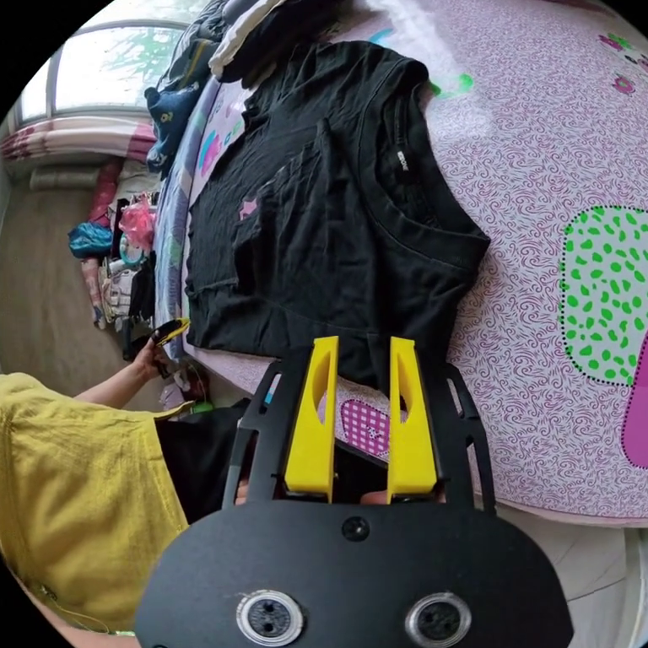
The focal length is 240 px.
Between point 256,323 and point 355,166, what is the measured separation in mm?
265

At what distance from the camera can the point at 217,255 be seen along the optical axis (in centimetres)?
51.4

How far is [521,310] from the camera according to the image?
133mm

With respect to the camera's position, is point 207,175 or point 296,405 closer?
point 296,405

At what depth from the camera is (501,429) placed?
0.471 feet

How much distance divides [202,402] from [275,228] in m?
3.177

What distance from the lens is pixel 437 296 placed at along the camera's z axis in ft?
0.537

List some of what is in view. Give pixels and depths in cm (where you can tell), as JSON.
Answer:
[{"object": "window", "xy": [114, 59]}, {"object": "open sheet", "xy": [553, 142]}, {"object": "t-shirt", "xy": [327, 218], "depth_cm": 24.2}]

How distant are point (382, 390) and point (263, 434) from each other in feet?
0.480

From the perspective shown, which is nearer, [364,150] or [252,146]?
[364,150]

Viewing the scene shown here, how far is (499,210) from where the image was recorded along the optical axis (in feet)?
0.449

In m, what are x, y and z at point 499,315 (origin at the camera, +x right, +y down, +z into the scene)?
(0.130, -0.008, 0.145)

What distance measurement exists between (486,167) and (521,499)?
0.286m

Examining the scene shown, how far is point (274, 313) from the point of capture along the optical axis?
0.337m

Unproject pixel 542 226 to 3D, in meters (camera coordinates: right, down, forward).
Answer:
(0.152, -0.075, 0.115)

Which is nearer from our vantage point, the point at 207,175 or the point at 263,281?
the point at 263,281

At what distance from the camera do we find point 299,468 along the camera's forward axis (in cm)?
6.2

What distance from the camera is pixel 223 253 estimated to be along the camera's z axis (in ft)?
1.592
